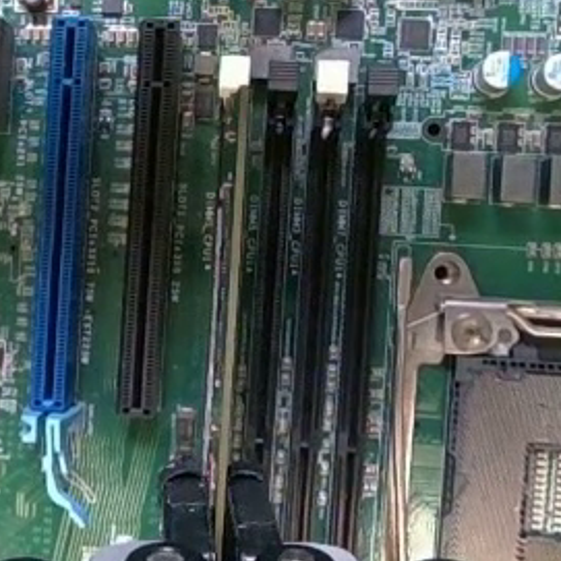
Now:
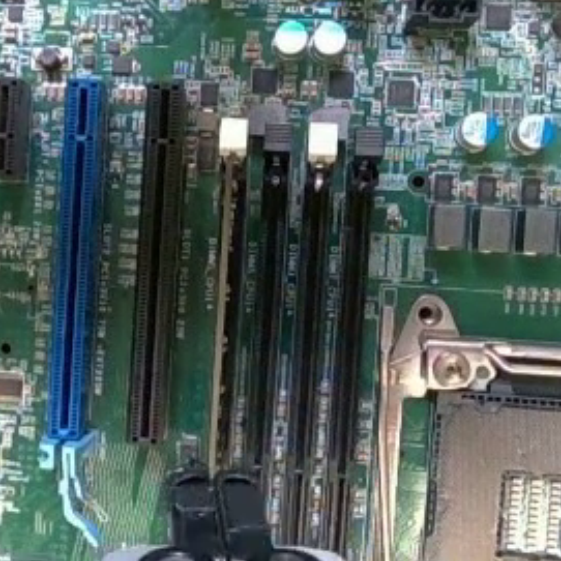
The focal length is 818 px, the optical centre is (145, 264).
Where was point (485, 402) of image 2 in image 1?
[507, 368]
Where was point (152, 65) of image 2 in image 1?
[145, 5]
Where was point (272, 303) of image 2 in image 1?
[275, 262]
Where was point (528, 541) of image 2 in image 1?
[555, 520]
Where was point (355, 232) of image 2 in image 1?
[366, 183]
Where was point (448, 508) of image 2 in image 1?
[467, 484]
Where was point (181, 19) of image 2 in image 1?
out of view
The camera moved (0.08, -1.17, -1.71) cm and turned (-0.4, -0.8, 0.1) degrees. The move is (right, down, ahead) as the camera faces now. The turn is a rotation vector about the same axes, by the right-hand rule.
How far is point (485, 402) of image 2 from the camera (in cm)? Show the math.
Match in image 1: (507, 368)
Lens distortion: small
Without the rotation = (507, 368) rotated by (0.4, 0.8, -0.1) degrees = (521, 362)
Disparity in y = 362 - 402 = -40 px
Pixels from centre = 362 - 264 = 98 px
Depth = (focal length * move down - pixels from centre * move ahead) / disparity = (818 * (-1.17) - 98 * (-1.71)) / (-40) = (-957.06 - (-167.58)) / (-40) = -789.48 / (-40) = 19.7 cm
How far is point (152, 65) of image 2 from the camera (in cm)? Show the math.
Match in image 1: (145, 5)
Lens distortion: small
Without the rotation = (145, 5) rotated by (0.4, 0.8, -0.1) degrees = (156, -1)
Disparity in y = -1 - 65 = -66 px
Pixels from centre = -1 - 264 = -265 px
Depth = (focal length * move down - pixels from centre * move ahead) / disparity = (818 * (-1.17) - (-265) * (-1.71)) / (-66) = (-957.06 - 453.15) / (-66) = -1410.21 / (-66) = 21.4 cm
